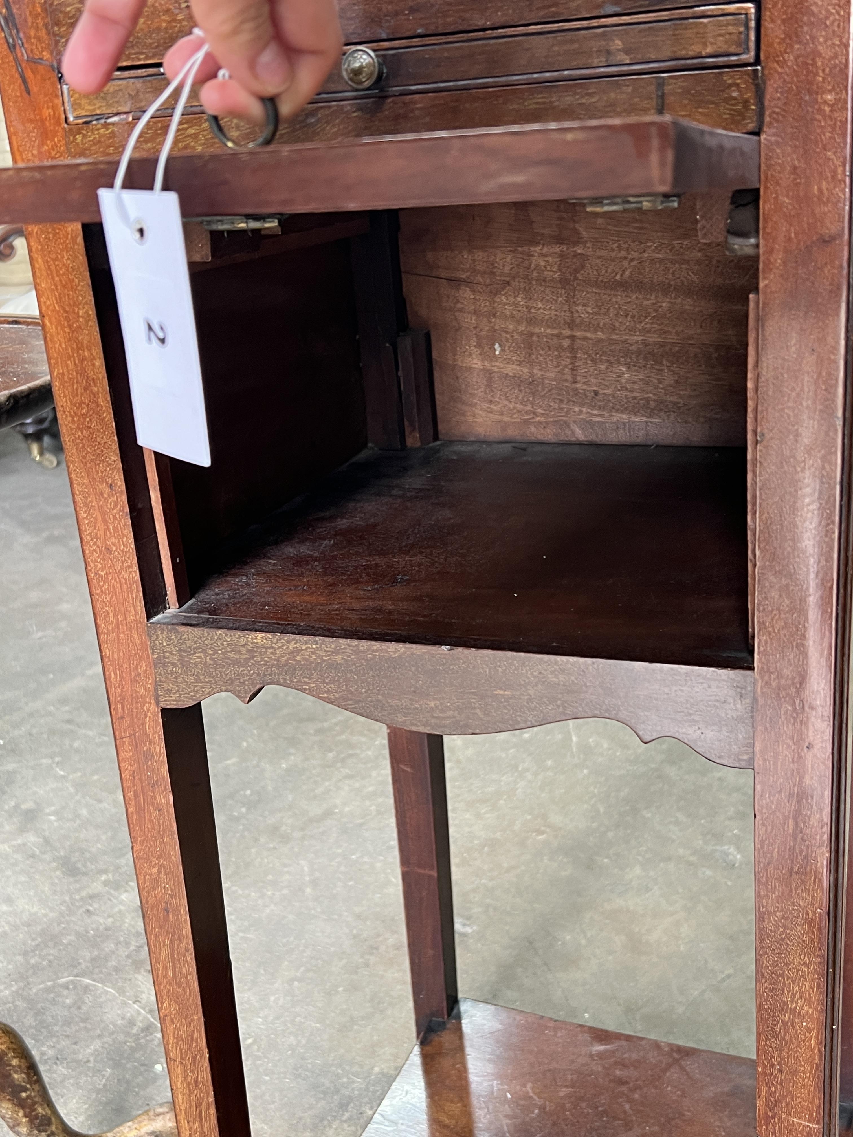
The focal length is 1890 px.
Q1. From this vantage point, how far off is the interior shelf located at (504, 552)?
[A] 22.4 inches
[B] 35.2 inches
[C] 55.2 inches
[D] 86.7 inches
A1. B

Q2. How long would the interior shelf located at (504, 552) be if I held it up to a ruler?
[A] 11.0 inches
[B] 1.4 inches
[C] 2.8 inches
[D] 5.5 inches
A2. A

